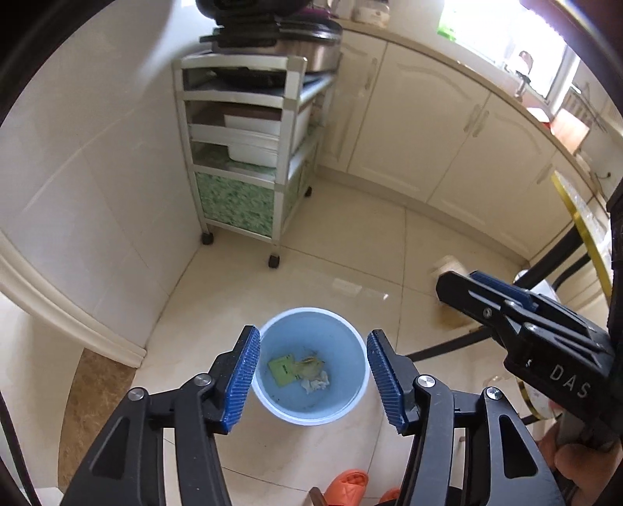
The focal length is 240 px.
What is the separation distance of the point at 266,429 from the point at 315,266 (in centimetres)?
59.3

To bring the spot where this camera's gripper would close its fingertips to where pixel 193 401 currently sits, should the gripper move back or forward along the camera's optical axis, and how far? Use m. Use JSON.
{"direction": "back", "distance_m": 0.063}

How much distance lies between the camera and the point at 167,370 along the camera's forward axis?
0.662m

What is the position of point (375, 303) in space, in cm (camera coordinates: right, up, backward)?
(22.1, -11.6, -87.3)

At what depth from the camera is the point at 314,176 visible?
111.8 cm

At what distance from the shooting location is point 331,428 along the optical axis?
2.117ft

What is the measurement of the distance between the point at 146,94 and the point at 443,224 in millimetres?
1304

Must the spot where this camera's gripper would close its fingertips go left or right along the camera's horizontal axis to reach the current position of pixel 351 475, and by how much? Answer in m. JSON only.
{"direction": "right", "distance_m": 0.117}

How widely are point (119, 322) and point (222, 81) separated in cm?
66.9

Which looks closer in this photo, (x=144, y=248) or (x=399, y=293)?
(x=144, y=248)

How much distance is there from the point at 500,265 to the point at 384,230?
756mm

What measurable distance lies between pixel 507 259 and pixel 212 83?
5.250 feet

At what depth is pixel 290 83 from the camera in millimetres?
373

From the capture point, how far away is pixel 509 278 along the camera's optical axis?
3.497 feet

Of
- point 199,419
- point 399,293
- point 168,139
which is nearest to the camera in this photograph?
point 199,419

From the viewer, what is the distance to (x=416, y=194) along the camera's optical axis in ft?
3.460

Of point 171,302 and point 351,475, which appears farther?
point 171,302

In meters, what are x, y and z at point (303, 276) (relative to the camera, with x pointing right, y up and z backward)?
(-0.036, -0.019, -0.887)

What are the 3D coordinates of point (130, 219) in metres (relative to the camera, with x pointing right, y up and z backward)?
(-0.439, 0.124, -0.462)

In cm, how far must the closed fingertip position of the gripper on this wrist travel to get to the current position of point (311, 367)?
61.1

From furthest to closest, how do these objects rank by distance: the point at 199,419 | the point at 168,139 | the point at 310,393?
1. the point at 310,393
2. the point at 168,139
3. the point at 199,419

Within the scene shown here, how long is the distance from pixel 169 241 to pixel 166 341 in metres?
0.336

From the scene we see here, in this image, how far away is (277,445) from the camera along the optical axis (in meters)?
0.599

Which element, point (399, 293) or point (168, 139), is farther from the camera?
point (399, 293)

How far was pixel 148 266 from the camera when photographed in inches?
23.43

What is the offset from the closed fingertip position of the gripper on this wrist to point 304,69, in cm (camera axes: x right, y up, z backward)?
(-1.8, 42.4, -22.6)

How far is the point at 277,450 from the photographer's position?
591mm
